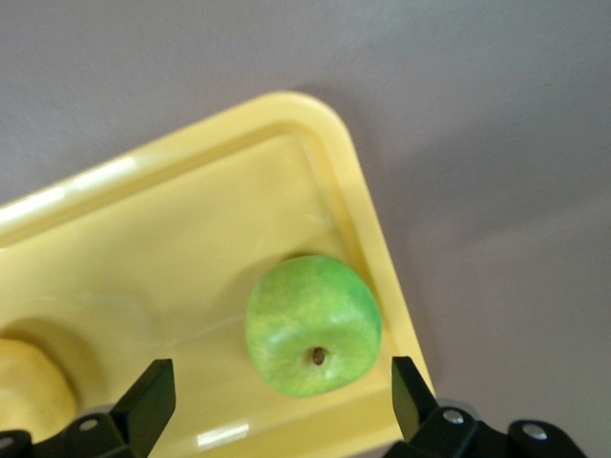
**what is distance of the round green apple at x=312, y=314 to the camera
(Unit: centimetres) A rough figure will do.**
19 centimetres

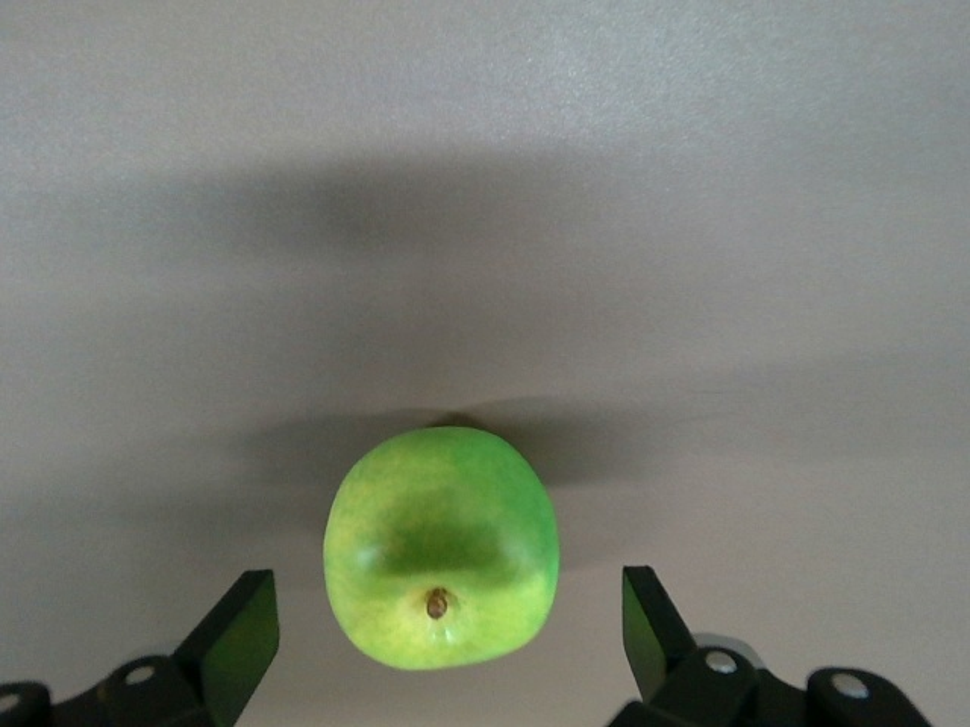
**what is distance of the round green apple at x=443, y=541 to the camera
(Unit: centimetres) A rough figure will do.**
17 centimetres

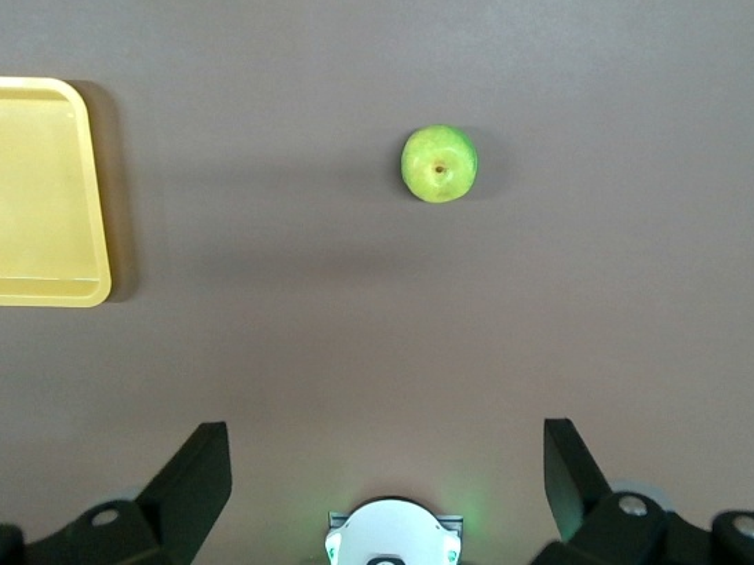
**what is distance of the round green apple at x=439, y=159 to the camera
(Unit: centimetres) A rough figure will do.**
54 centimetres

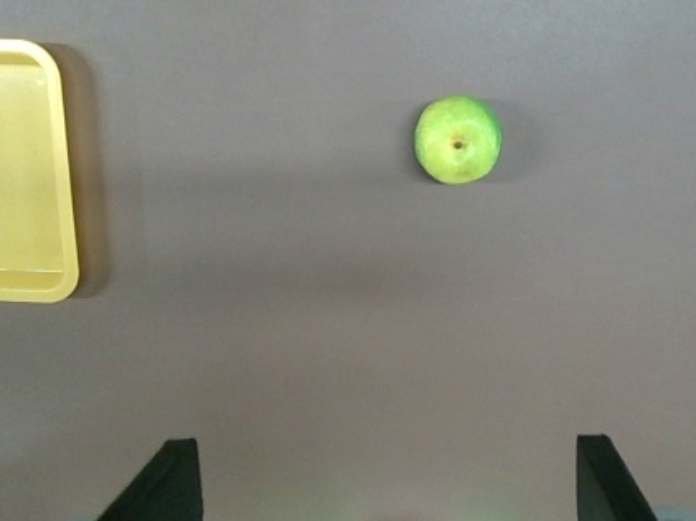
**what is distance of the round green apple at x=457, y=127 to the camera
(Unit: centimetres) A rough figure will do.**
57 centimetres

